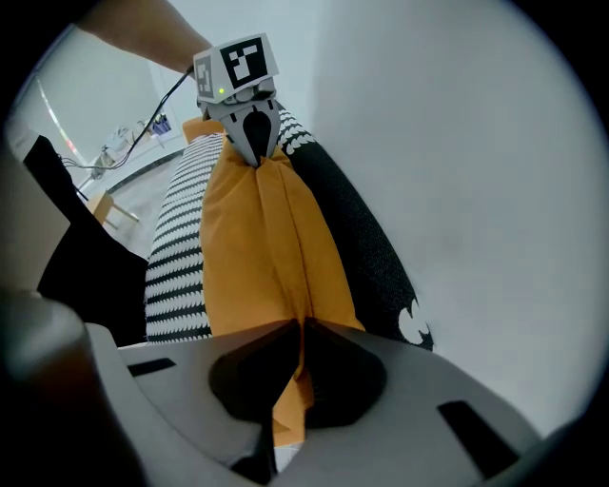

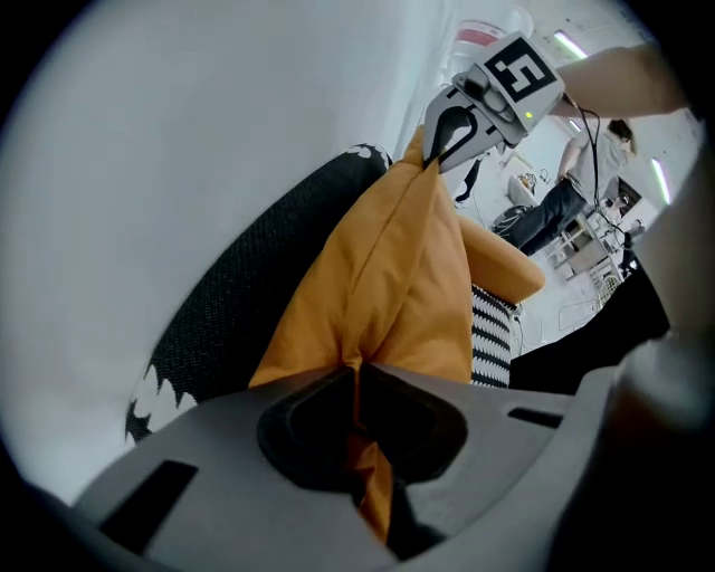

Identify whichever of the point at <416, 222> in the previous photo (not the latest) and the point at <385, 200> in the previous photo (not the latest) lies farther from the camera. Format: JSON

{"estimate": "point at <385, 200> in the previous photo (not the latest)"}

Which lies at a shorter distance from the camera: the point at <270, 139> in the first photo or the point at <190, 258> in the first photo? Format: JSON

{"estimate": "point at <270, 139> in the first photo"}

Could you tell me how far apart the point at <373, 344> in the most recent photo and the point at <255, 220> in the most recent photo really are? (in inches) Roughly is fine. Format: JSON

{"estimate_in": 6}

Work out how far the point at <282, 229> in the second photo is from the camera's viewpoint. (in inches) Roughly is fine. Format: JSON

{"estimate_in": 6}

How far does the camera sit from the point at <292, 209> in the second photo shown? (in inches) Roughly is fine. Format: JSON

{"estimate_in": 7}

